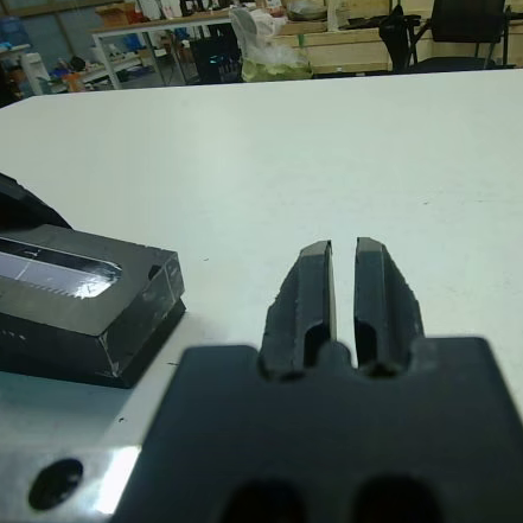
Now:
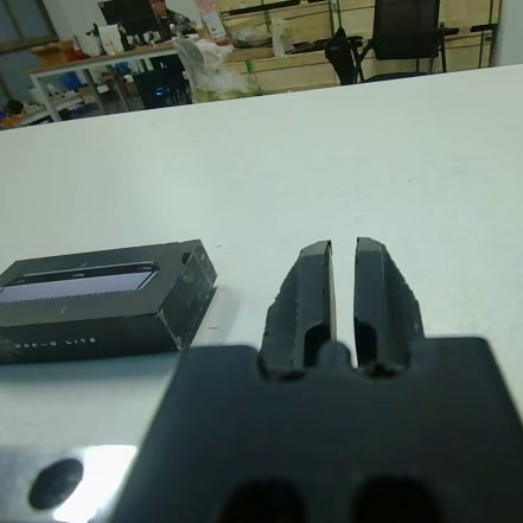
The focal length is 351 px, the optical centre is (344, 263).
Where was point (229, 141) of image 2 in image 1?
[249, 129]
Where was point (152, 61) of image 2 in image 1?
[209, 27]
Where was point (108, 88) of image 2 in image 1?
[166, 52]
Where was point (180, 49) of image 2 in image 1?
[234, 18]
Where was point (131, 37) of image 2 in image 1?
[190, 2]
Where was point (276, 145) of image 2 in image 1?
[294, 139]
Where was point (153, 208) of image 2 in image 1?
[155, 198]
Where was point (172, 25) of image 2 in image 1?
out of view
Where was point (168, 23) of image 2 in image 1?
out of view
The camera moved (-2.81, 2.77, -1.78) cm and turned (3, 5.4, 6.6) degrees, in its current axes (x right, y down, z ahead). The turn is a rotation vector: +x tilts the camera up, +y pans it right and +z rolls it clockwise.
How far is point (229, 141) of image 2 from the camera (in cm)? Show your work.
Match in image 1: (249, 129)
Lens distortion: small
Without the rotation = (249, 129) rotated by (-3, -5.4, -6.6) degrees = (200, 159)
Shift in x = 200 - 229 = -29 px
Pixels from centre = 200 - 344 = -144 px
Depth = (focal length * move right - pixels from centre * move ahead) / shift = (351 * (-2.81) - (-144) * (-1.78)) / (-29) = (-986.31 - 256.32) / (-29) = -1242.63 / (-29) = 42.8 cm
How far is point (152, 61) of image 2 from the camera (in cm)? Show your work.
Match in image 1: (209, 27)
Lens distortion: small
Without the rotation = (209, 27) rotated by (-3, -5.4, -6.6) degrees = (149, 62)
Shift in x = 149 - 152 = -3 px, too small to triangulate
Estimated depth ≈ 321.1 cm
